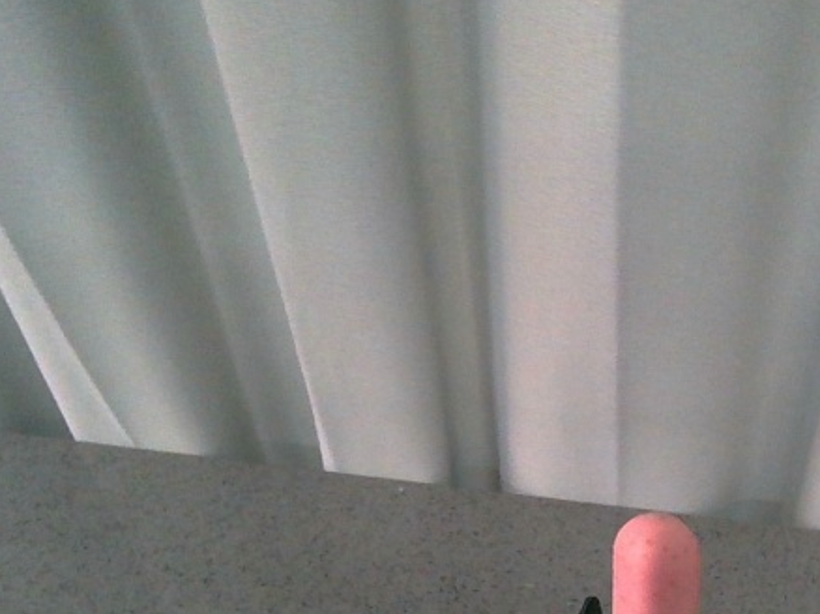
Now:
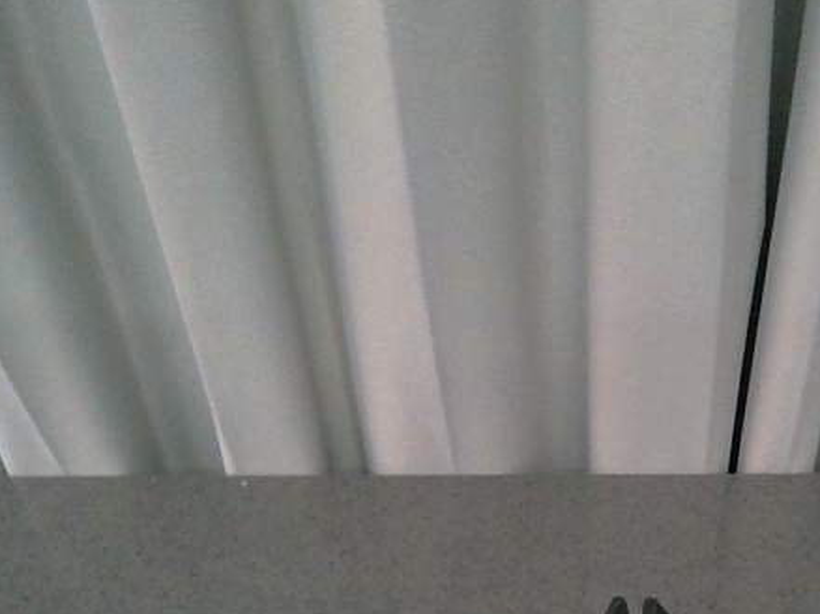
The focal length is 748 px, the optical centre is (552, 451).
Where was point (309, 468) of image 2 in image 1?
[427, 476]
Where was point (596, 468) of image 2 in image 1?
[811, 522]
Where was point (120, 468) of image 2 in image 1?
[198, 447]
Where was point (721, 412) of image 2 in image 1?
out of view
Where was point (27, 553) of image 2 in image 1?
[72, 560]
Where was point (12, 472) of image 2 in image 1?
[77, 438]
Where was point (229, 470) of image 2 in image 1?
[328, 466]
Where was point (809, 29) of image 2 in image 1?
out of view
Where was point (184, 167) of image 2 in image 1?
[281, 55]
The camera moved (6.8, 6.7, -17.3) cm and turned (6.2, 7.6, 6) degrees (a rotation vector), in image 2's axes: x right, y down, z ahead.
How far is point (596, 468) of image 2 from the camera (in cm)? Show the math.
Same point in image 1: (811, 522)
Lens distortion: small
Without the rotation = (811, 522) rotated by (-6.2, -7.6, -6) degrees = (717, 579)
Shift in x = 717 − 596 = 121 px
Pixels from centre = 717 − 552 = 165 px
Depth = (focal length × move right − pixels from centre × move ahead) / shift = (748 × 6.8 − 165 × (-17.3)) / 121 = (5086.4 − (-2854.5)) / 121 = 7940.9 / 121 = 65.6 cm
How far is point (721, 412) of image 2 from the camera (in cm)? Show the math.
Same point in image 1: out of view, so can't triangulate
Depth ≈ 62.5 cm
